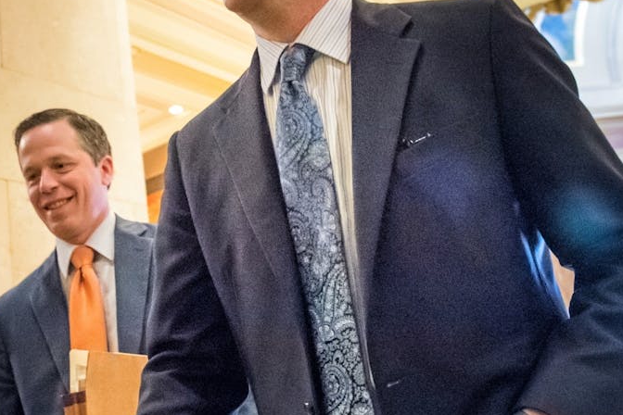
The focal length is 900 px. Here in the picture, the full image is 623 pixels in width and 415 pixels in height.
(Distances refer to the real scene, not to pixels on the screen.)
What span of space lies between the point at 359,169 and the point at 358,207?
0.16 ft

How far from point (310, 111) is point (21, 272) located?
8.14 feet

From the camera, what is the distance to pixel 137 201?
12.9 ft

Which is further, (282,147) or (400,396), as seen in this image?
(282,147)

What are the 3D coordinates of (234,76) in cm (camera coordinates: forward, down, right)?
(894, -131, -77)

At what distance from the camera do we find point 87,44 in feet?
13.2

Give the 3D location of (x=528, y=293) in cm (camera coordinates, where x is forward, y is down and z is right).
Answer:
(111, 10, 26)

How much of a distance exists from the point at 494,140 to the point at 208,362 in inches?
21.9

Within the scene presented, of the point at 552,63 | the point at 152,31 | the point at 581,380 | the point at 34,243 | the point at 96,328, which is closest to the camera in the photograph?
the point at 581,380

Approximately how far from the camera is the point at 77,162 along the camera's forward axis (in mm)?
2310

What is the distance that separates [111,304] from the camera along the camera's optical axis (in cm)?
227

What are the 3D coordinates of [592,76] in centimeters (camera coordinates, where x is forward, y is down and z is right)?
(2130, -305, 646)

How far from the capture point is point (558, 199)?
1.10 m

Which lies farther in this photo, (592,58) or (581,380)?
(592,58)

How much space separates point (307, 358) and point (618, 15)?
2148cm

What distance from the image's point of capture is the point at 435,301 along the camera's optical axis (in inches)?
43.0

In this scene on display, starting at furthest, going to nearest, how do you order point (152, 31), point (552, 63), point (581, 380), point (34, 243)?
1. point (152, 31)
2. point (34, 243)
3. point (552, 63)
4. point (581, 380)

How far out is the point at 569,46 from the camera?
21788mm

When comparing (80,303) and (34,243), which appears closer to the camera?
(80,303)

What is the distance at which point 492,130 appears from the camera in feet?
3.77

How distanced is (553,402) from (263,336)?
396 mm

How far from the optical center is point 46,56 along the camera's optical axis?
382 cm

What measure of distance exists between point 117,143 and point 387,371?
10.1 feet
